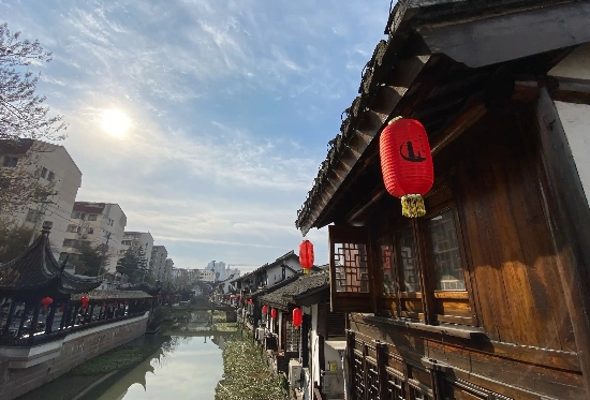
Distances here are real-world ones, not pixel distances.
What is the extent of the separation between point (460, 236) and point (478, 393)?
1547mm

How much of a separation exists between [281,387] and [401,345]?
14.2 meters

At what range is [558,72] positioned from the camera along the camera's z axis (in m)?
2.77

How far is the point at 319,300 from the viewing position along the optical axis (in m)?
10.6

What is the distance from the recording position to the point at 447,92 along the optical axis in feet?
8.85

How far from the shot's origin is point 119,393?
750 inches

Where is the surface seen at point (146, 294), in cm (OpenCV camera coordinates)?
(-2010, 1282, 4060)

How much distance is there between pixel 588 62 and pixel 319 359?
1151 cm

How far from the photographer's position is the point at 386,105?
2516mm

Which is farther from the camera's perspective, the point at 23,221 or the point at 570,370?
the point at 23,221

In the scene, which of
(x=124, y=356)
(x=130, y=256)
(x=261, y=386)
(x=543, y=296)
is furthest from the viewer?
(x=130, y=256)

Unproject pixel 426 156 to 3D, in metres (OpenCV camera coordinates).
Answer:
(1.05, -0.35, 2.55)

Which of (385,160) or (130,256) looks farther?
(130,256)

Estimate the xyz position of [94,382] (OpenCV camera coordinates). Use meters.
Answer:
(-13.53, 12.35, 19.89)

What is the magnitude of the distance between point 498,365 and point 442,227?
169cm

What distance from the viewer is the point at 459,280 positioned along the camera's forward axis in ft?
12.0

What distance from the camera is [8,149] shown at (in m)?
11.9

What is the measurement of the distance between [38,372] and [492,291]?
2354cm

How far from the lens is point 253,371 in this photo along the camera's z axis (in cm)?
1985

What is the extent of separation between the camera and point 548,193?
2.31m

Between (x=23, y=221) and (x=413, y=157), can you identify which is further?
(x=23, y=221)

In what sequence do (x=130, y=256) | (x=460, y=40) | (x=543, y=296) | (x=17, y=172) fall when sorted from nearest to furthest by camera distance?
(x=460, y=40)
(x=543, y=296)
(x=17, y=172)
(x=130, y=256)

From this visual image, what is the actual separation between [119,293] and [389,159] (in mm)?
37843
